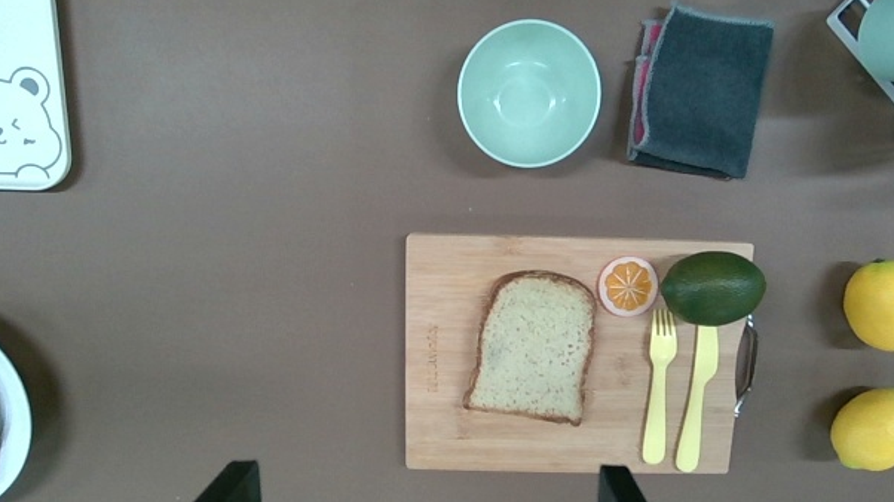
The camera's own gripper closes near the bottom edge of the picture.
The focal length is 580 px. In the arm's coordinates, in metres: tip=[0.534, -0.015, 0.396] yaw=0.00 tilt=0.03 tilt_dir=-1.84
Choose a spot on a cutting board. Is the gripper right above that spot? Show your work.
Cutting board: pixel (455, 271)
Going straight down, the gripper lands at: (460, 273)
Error right in the picture ~ -0.005 m
Error up in the picture ~ 0.003 m
Picture right, in the arm's axes = (cos(yaw), sin(yaw)) = (cos(0.00), sin(0.00)) = (1.000, 0.000)
Picture up, in the arm's axes = (-sin(yaw), cos(yaw)) = (0.000, 1.000)
Move = error right * picture right + error up * picture up = -0.005 * (1.000, 0.000) + 0.003 * (0.000, 1.000) = (-0.005, 0.003) m
New position = tip + move = (0.534, -0.015) + (-0.005, 0.003) = (0.529, -0.012) m
Length of the move = sqrt((-0.005)**2 + 0.003**2) = 0.006 m
Lined up (within 0.02 m)? 0.006 < 0.02, so yes
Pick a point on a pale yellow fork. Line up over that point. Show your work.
Pale yellow fork: pixel (663, 326)
Going straight down, the gripper lands at: (460, 273)
Error right in the picture ~ 0.193 m
Error up in the picture ~ -0.053 m
Picture right, in the arm's axes = (cos(yaw), sin(yaw)) = (cos(0.00), sin(0.00)) = (1.000, 0.000)
Picture up, in the arm's axes = (-sin(yaw), cos(yaw)) = (0.000, 1.000)
Move = error right * picture right + error up * picture up = 0.193 * (1.000, 0.000) + (-0.053) * (0.000, 1.000) = (0.193, -0.053) m
New position = tip + move = (0.534, -0.015) + (0.193, -0.053) = (0.727, -0.068) m
Length of the move = sqrt(0.193**2 + (-0.053)**2) = 0.200 m
Lined up before moving (within 0.02 m)? 0.200 >= 0.02, so no
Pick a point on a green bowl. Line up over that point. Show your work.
Green bowl: pixel (530, 82)
Going straight down, the gripper lands at: (460, 273)
Error right in the picture ~ 0.066 m
Error up in the picture ~ 0.173 m
Picture right, in the arm's axes = (cos(yaw), sin(yaw)) = (cos(0.00), sin(0.00)) = (1.000, 0.000)
Picture up, in the arm's axes = (-sin(yaw), cos(yaw)) = (0.000, 1.000)
Move = error right * picture right + error up * picture up = 0.066 * (1.000, 0.000) + 0.173 * (0.000, 1.000) = (0.066, 0.173) m
New position = tip + move = (0.534, -0.015) + (0.066, 0.173) = (0.600, 0.158) m
Length of the move = sqrt(0.066**2 + 0.173**2) = 0.185 m
Lined up before moving (within 0.02 m)? 0.185 >= 0.02, so no
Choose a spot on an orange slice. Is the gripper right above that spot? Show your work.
Orange slice: pixel (628, 278)
Going straight down, the gripper lands at: (460, 273)
Error right in the picture ~ 0.159 m
Error up in the picture ~ -0.007 m
Picture right, in the arm's axes = (cos(yaw), sin(yaw)) = (cos(0.00), sin(0.00)) = (1.000, 0.000)
Picture up, in the arm's axes = (-sin(yaw), cos(yaw)) = (0.000, 1.000)
Move = error right * picture right + error up * picture up = 0.159 * (1.000, 0.000) + (-0.007) * (0.000, 1.000) = (0.159, -0.007) m
New position = tip + move = (0.534, -0.015) + (0.159, -0.007) = (0.693, -0.022) m
Length of the move = sqrt(0.159**2 + (-0.007)**2) = 0.159 m
Lined up (within 0.02 m)? 0.159 >= 0.02, so no
